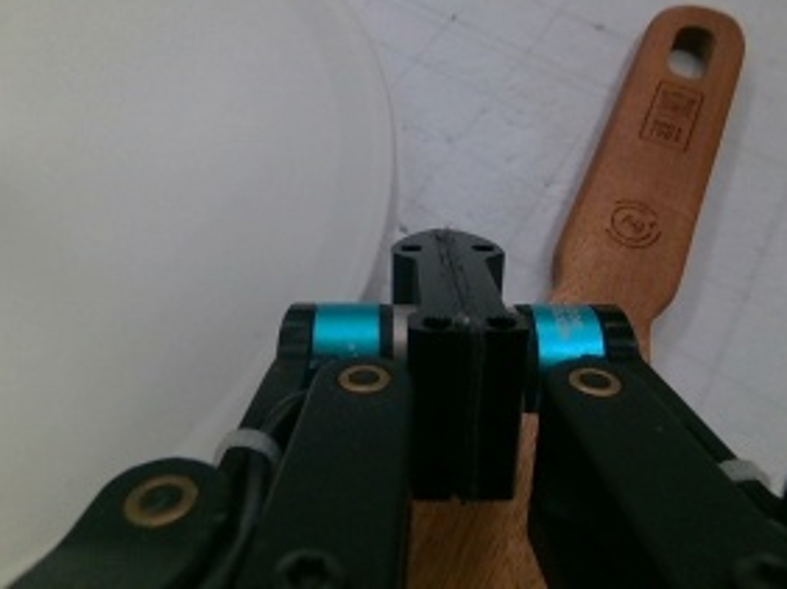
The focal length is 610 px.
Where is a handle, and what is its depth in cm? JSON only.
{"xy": [623, 247], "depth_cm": 12.3}
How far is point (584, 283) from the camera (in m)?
0.120
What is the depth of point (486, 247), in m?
0.097
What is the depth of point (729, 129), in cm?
15.0
